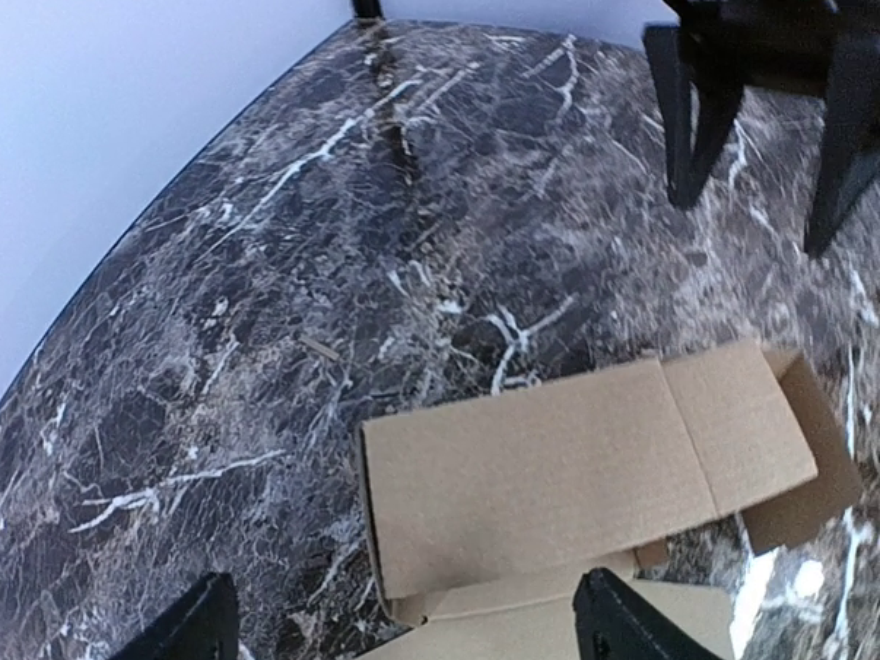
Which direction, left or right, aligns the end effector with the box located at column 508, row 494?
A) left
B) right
B) right
